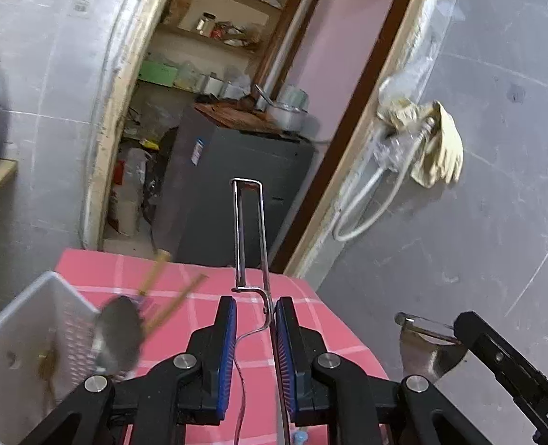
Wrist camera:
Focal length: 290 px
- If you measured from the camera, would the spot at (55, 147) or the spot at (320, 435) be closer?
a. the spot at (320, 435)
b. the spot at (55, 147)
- a. the spot at (320, 435)
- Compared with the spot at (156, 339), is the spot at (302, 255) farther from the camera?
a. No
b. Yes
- b. Yes
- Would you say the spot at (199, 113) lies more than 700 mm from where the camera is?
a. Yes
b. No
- a. Yes
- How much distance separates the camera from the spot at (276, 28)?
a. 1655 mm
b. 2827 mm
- a. 1655 mm
